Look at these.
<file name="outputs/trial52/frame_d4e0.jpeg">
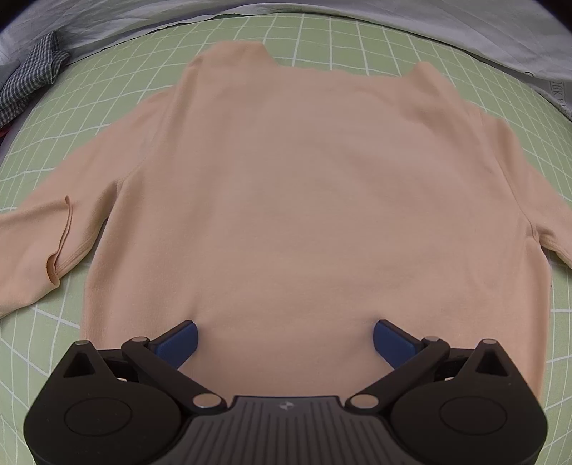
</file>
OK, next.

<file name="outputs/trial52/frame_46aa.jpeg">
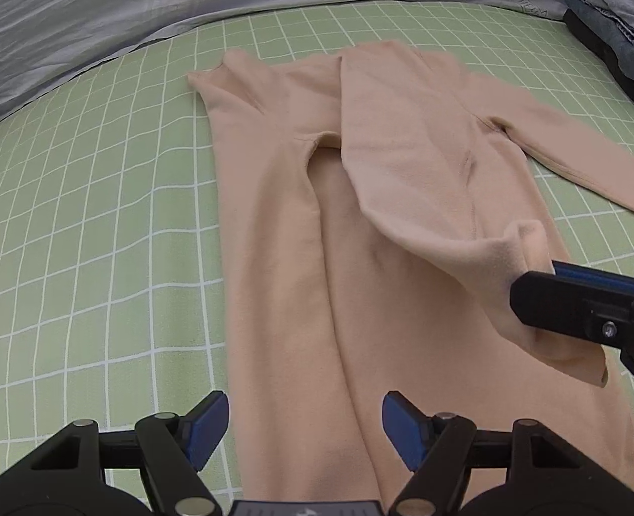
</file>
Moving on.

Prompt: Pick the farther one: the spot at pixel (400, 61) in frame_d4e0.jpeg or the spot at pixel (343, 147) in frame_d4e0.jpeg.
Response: The spot at pixel (400, 61) in frame_d4e0.jpeg.

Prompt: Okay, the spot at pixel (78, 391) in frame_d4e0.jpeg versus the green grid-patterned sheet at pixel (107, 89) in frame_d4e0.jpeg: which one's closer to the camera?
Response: The spot at pixel (78, 391) in frame_d4e0.jpeg.

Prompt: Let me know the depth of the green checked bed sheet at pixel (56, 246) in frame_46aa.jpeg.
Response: 27.9 centimetres.

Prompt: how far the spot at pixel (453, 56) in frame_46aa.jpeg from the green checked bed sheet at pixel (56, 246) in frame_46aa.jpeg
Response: 46.2 centimetres.

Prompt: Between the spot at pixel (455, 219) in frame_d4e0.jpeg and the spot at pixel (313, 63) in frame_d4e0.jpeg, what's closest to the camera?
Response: The spot at pixel (455, 219) in frame_d4e0.jpeg.

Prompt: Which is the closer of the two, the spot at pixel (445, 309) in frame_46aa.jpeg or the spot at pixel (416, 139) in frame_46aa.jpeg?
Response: The spot at pixel (445, 309) in frame_46aa.jpeg.

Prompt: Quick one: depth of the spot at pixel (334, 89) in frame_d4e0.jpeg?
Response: 20.2 centimetres.

